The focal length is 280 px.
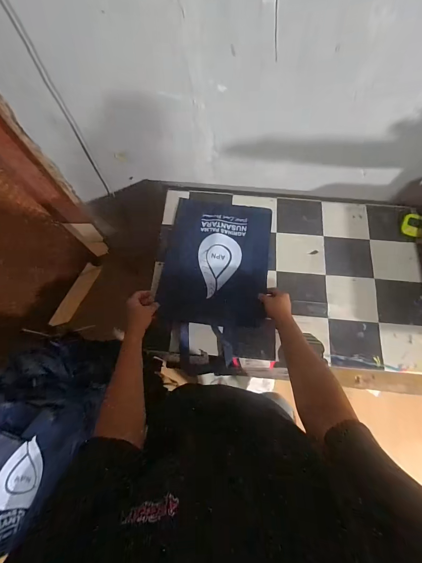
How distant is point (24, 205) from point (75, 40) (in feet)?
2.67

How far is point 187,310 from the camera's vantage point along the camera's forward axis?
2.497ft

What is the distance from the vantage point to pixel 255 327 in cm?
73.8

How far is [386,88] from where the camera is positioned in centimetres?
64.6

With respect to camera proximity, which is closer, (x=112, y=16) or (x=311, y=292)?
(x=112, y=16)

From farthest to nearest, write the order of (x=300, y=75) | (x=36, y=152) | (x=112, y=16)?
1. (x=36, y=152)
2. (x=300, y=75)
3. (x=112, y=16)

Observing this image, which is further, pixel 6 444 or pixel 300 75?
pixel 6 444

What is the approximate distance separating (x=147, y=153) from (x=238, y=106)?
34.5cm

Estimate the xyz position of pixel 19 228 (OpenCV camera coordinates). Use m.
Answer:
(-0.827, -0.229, 1.197)

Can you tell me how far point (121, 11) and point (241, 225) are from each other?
54.3 cm

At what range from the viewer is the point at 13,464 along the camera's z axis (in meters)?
0.74

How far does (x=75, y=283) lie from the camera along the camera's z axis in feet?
5.35

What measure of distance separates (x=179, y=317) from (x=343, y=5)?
2.428ft

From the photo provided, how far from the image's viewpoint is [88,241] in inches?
63.78

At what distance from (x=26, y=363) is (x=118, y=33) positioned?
0.79m

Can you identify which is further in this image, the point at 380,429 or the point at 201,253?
the point at 380,429

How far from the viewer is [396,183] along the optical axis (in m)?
0.94

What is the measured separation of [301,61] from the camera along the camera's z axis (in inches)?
23.84

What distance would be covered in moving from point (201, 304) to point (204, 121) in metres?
0.50

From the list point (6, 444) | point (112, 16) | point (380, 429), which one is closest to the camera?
point (112, 16)

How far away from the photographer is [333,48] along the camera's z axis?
0.58m

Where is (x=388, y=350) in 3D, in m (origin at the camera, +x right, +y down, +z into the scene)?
(0.475, 0.185, 0.744)

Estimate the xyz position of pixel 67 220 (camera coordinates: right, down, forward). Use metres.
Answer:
(-0.743, -0.316, 1.434)
